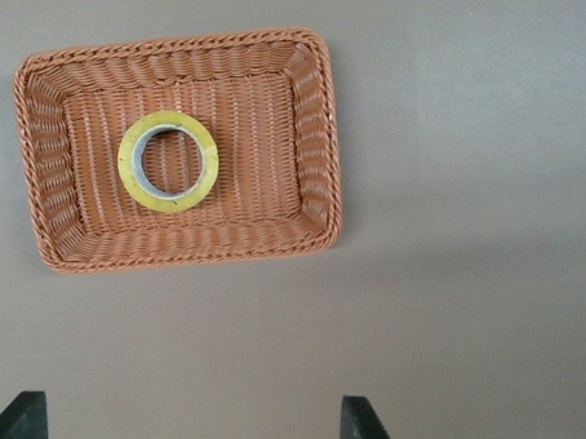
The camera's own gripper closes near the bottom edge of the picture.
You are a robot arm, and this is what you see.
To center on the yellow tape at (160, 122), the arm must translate left.
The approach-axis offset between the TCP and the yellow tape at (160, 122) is 15.6 inches.
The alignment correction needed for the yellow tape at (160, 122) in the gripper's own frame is 2.4 inches left and 5.9 inches up.
